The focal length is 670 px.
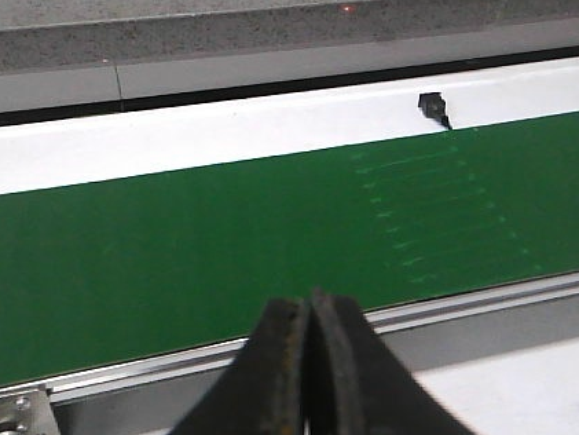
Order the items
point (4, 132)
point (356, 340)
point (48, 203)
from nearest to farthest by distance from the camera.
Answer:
point (356, 340), point (48, 203), point (4, 132)

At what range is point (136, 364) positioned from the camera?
36.4 centimetres

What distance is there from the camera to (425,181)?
464 mm

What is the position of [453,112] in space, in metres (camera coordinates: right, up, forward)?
(0.159, 0.102, 0.647)

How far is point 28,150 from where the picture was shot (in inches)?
23.45

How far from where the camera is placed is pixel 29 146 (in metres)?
0.599

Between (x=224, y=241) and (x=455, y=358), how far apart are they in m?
0.171

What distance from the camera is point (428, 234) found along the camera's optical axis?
1.402 ft

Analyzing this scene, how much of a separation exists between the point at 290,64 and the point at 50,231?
31.3cm

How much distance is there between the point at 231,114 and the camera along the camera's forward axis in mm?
639

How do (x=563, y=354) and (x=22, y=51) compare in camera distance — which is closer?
(x=563, y=354)

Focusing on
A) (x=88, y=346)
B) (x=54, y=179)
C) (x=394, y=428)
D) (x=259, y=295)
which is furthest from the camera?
(x=54, y=179)

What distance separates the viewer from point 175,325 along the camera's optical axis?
1.240 ft

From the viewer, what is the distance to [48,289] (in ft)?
1.298

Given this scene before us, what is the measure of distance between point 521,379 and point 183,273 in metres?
0.225

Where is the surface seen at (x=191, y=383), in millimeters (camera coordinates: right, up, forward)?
(-60, -102, 425)

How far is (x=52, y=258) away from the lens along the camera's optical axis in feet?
1.354

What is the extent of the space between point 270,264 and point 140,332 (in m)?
0.085

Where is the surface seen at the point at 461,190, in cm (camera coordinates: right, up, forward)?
(11.7, 1.8, 45.7)

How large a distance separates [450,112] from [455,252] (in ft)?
0.879

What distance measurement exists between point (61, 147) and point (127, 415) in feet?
0.904

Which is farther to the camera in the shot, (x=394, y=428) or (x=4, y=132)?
(x=4, y=132)

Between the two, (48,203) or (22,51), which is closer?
(48,203)
